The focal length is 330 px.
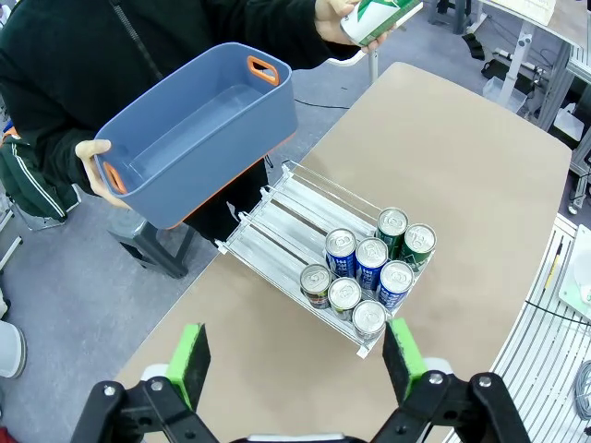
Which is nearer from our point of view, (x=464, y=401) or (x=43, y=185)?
(x=464, y=401)

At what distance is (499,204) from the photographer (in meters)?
0.651

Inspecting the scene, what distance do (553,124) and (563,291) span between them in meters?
1.355

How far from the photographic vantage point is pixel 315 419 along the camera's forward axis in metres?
0.530

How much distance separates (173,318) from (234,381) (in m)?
0.191

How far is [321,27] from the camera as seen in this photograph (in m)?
0.482

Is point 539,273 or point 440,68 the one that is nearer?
point 539,273

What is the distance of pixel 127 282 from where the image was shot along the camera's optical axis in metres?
1.722

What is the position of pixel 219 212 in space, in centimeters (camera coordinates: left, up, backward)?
(24.5, 3.4, -103.1)

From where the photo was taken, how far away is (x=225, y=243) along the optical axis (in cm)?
70.7

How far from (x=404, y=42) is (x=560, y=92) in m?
1.460

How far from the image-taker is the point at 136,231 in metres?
1.361

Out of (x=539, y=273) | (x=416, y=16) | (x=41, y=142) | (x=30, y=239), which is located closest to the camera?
(x=41, y=142)

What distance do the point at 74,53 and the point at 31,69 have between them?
91 millimetres

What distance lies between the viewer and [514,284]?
0.570 metres

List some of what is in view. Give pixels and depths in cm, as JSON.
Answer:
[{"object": "dispenser", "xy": [287, 208], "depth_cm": 72.9}]

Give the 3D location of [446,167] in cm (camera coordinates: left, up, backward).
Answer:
(-34.8, 13.0, -71.3)

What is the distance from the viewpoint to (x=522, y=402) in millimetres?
562
